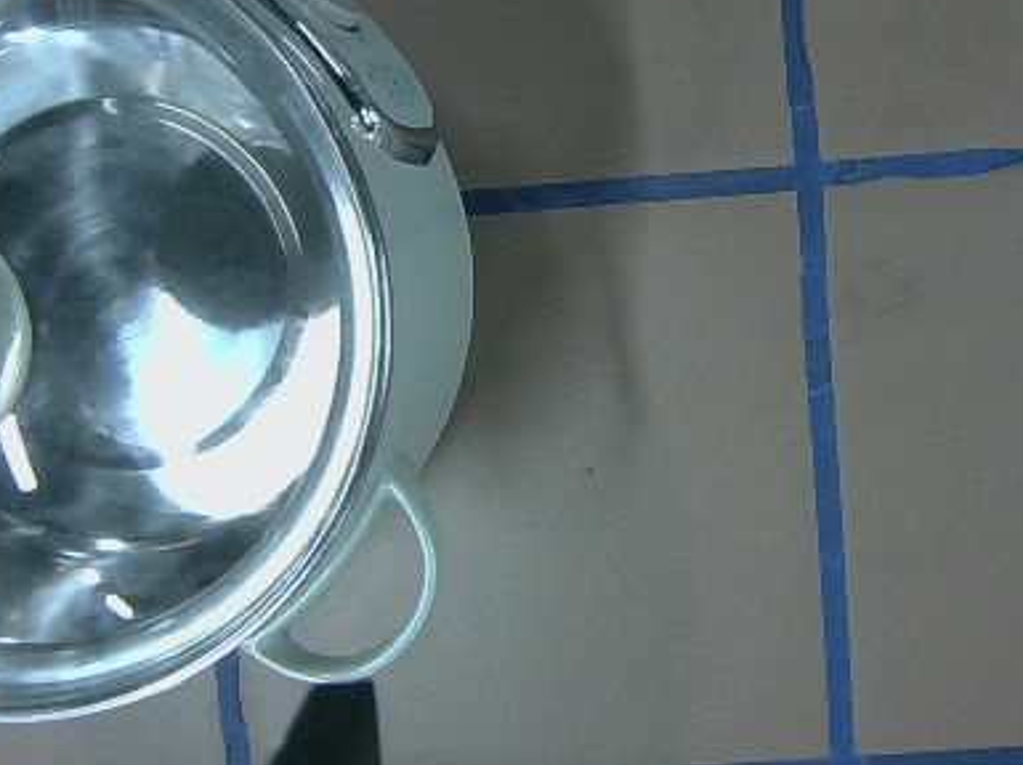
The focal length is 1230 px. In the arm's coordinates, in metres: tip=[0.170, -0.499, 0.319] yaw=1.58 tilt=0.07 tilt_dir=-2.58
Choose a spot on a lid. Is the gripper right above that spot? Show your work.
Lid: at (25, 67)
Going straight down, the gripper lands at: (720, 378)
Error right in the picture: about -0.222 m
Error up in the picture: about 0.115 m
Picture right, in the arm's axes = (cos(yaw), sin(yaw)) = (cos(1.58), sin(1.58)) = (-0.009, 1.000)
Picture up, in the arm's axes = (-sin(yaw), cos(yaw)) = (-1.000, -0.009)
Move = error right * picture right + error up * picture up = -0.222 * (-0.009, 1.000) + 0.115 * (-1.000, -0.009) = (-0.113, -0.223) m
New position = tip + move = (0.170, -0.499) + (-0.113, -0.223) = (0.057, -0.722) m
Length of the move = sqrt((-0.113)^2 + (-0.223)^2) = 0.250 m
Lined up (within 0.02 m)? 0.250 >= 0.02, so no
